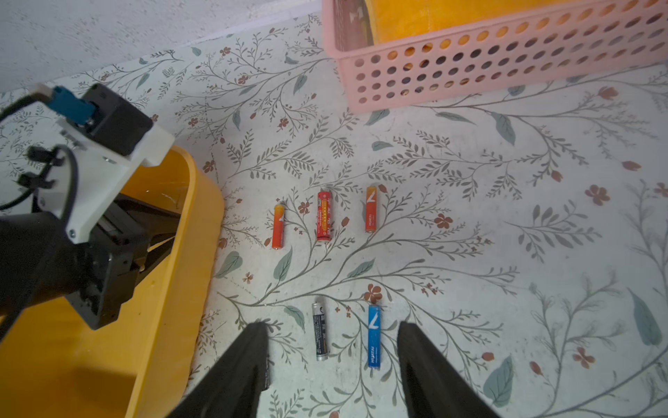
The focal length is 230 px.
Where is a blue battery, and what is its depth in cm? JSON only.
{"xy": [374, 311], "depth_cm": 20.0}
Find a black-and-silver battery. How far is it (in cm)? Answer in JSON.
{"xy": [318, 311], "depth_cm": 20.9}
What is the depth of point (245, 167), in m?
0.288
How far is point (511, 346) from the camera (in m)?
0.180
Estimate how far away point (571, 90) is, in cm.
23.7
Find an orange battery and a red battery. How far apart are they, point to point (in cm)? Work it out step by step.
Orange battery: at (279, 211), depth: about 24.9 cm
Red battery: at (323, 196), depth: about 24.0 cm
Offset across the image: about 4.9 cm
Depth offset = 24.9 - 24.0 = 0.9 cm
Distance = sqrt(offset across the image^2 + depth offset^2) = sqrt(4.9^2 + 0.9^2) = 5.0 cm
